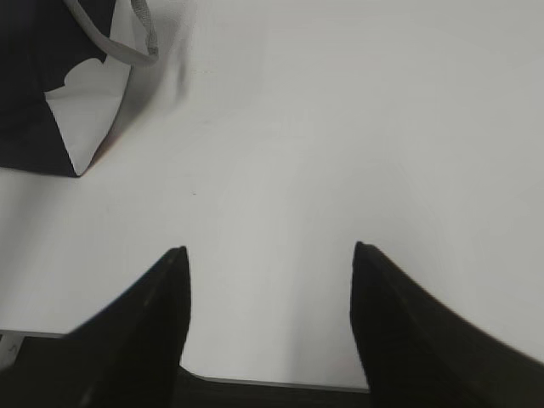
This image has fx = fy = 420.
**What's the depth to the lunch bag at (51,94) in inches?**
Roughly 14.5 inches from the viewpoint.

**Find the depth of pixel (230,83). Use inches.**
Around 19.5 inches.

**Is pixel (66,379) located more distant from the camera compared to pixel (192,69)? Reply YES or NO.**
NO

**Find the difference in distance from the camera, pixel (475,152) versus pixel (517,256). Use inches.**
About 2.5 inches further away.

